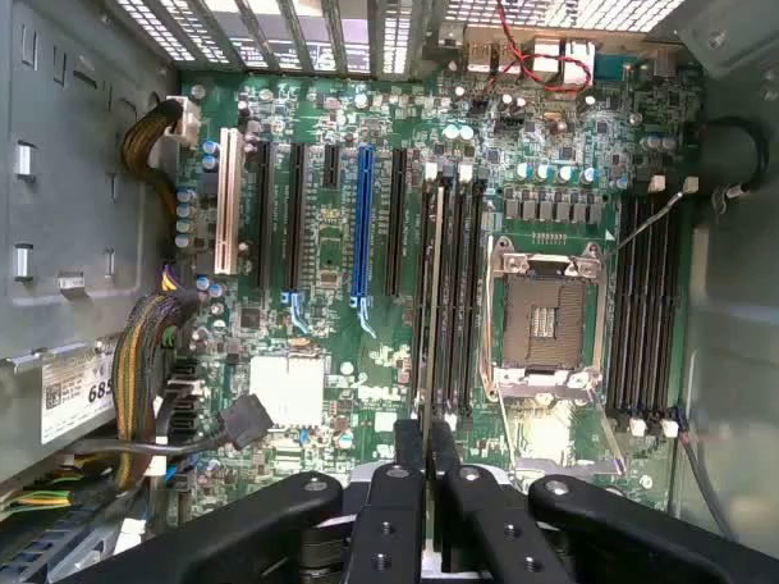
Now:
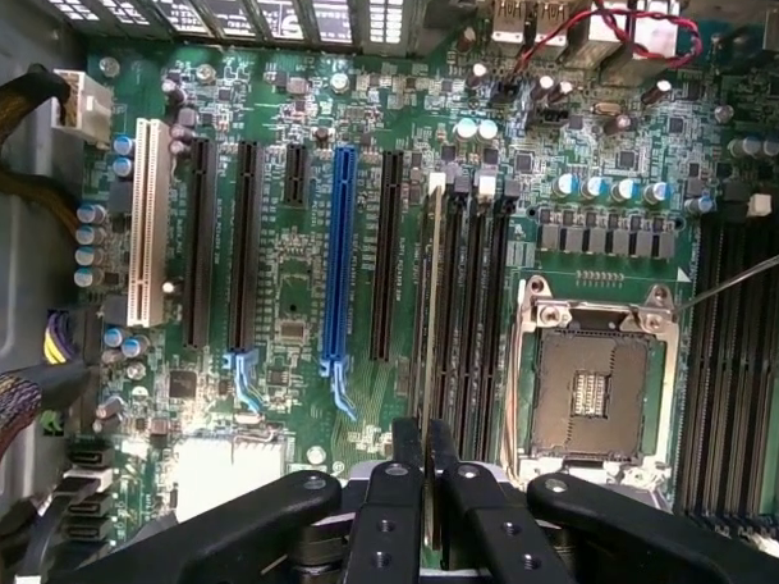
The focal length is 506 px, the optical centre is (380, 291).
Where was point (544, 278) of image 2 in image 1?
[509, 238]
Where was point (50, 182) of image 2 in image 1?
[161, 173]
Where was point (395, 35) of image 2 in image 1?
[401, 67]
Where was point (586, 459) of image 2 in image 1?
[542, 368]
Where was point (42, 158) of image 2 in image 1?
[154, 156]
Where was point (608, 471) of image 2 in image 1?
[557, 378]
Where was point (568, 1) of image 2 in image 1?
[521, 43]
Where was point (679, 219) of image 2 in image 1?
[606, 195]
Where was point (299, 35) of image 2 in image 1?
[332, 67]
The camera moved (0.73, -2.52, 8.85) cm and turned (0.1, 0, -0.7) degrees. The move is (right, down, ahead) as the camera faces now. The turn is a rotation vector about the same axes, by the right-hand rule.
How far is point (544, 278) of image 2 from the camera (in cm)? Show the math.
Same point in image 1: (509, 238)
Lens distortion: small
Without the rotation = (509, 238) rotated by (-0.1, 0, 0.7) degrees = (510, 240)
Disparity in y = 240 - 278 = -38 px
Pixels from centre = 240 - 291 = -51 px
Depth = (focal length * move down - pixels from centre * move ahead) / disparity = (506 * (-2.52) - (-51) * 8.85) / (-38) = (-1275.12 - (-451.35)) / (-38) = -823.77 / (-38) = 21.7 cm
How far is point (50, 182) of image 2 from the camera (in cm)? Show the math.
Same point in image 1: (161, 173)
Lens distortion: small
Without the rotation = (161, 173) rotated by (-0.1, 0, 0.7) degrees = (163, 171)
Disparity in x = 163 - 50 = 113 px
Pixels from centre = 163 - 380 = -217 px
Depth = (focal length * move right - pixels from centre * move ahead) / disparity = (506 * 0.73 - (-217) * 8.85) / 113 = (369.38 - (-1920.45)) / 113 = 2289.83 / 113 = 20.3 cm
